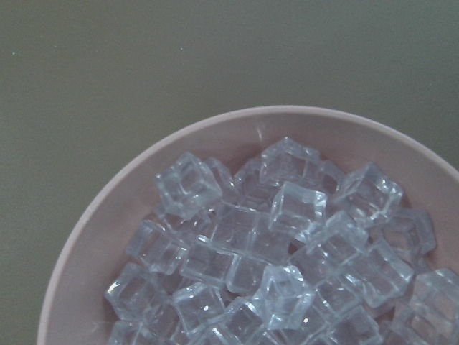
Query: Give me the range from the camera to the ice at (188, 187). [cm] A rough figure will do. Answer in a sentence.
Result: The ice at (188, 187) sits 16 centimeters from the camera.
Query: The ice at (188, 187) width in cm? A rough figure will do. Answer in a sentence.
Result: Measured across, the ice at (188, 187) comes to 3 centimeters.
